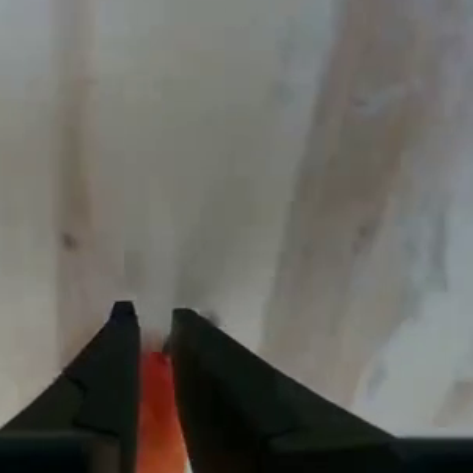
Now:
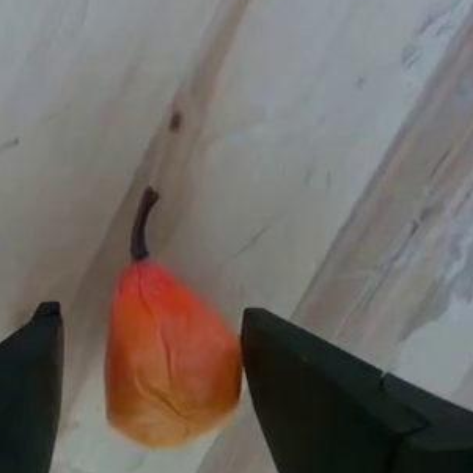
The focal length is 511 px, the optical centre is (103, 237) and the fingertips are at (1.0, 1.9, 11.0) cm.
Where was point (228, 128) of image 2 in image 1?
[119, 230]
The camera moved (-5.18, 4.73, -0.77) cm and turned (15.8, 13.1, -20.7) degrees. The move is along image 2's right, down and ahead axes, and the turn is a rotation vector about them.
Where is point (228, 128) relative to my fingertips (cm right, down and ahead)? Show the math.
Same point in image 1: (119, 230)
Lens distortion: small
Corrected for the turn = (119, 230) rotated by (-15.8, -13.1, 20.7) degrees = (-24, 357)
Disparity in x = -24 - 228 = -252 px
Pixels from centre = -24 - 103 = -127 px
Depth = (focal length * move right - pixels from centre * move ahead) / disparity = (511 * (-5.18) - (-127) * (-0.77)) / (-252) = (-2646.98 - 97.79) / (-252) = -2744.77 / (-252) = 10.9 cm
Right of the camera = (x - centre x) * depth / focal length = (228 - 103) * 10.9 / 511 = 2.7 cm
Down from the camera = (y - centre y) * depth / focal length = (128 - 237) * 10.9 / 511 = -2.3 cm
Offset = (right, down, depth) - fingertips = (2.7, -2.3, 10.9) - (1.0, 1.9, 11.0) = (1.7, -4.2, -0.1) cm
Between the fingers? no
